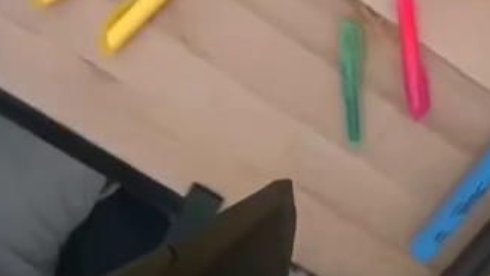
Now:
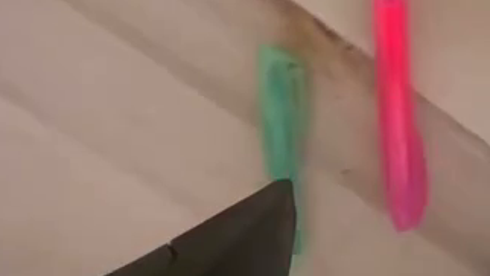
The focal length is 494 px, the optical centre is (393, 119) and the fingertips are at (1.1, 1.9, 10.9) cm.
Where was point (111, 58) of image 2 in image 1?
[261, 33]
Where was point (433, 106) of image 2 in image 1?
[430, 50]
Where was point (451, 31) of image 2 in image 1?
[437, 9]
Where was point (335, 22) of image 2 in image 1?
[377, 7]
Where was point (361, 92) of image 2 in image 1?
[391, 44]
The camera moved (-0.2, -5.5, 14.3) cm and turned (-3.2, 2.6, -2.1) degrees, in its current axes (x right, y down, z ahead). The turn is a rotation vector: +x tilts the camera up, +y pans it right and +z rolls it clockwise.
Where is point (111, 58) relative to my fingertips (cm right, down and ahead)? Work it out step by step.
In image 1: (261, 33)
Lens distortion: small
Corrected for the turn = (261, 33) rotated by (3.2, -2.6, 2.1) degrees = (239, -2)
Parallax in x = 239 - 111 = 128 px
Pixels from centre = 239 - 393 = -154 px
Depth = (focal length * move right - pixels from centre * move ahead) / parallax = (494 * (-0.2) - (-154) * 14.3) / 128 = (-98.8 - (-2202.2)) / 128 = 2103.4 / 128 = 16.4 cm
Right of the camera = (x - centre x) * depth / focal length = (111 - 393) * 16.4 / 494 = -9.4 cm
Down from the camera = (y - centre y) * depth / focal length = (58 - 119) * 16.4 / 494 = -2.0 cm
Offset = (right, down, depth) - fingertips = (-9.4, -2.0, 16.4) - (1.1, 1.9, 10.9) = (-10.5, -3.9, 5.5) cm
Is that point where the fingertips would close? no
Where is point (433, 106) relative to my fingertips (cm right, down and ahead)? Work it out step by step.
In image 1: (430, 50)
Lens distortion: small
Corrected for the turn = (430, 50) rotated by (3.2, -2.6, 2.1) degrees = (411, 23)
Parallax in y = 23 - 106 = -83 px
Pixels from centre = 23 - 119 = -96 px
Depth = (focal length * move down - pixels from centre * move ahead) / parallax = (494 * (-5.5) - (-96) * 14.3) / (-83) = (-2717 - (-1372.8)) / (-83) = -1344.2 / (-83) = 16.2 cm
Right of the camera = (x - centre x) * depth / focal length = (433 - 393) * 16.2 / 494 = 1.3 cm
Down from the camera = (y - centre y) * depth / focal length = (106 - 119) * 16.2 / 494 = -0.4 cm
Offset = (right, down, depth) - fingertips = (1.3, -0.4, 16.2) - (1.1, 1.9, 10.9) = (0.2, -2.3, 5.3) cm
Is that point where the fingertips would close? no
